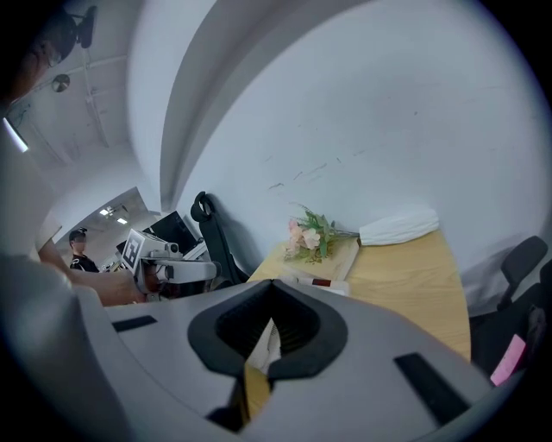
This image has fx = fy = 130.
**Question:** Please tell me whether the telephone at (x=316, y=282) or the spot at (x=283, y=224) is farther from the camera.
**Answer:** The spot at (x=283, y=224), I'd say.

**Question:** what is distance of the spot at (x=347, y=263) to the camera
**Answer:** 29.3 cm from the camera.

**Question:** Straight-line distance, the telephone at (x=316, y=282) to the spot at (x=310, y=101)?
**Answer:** Best guess: 44.4 cm.

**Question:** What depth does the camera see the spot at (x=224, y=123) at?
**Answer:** It's about 46.4 cm away.

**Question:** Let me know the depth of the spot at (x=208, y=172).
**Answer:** Roughly 71.8 cm.

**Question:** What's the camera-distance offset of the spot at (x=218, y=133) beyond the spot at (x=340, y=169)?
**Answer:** Looks like 18.2 cm.

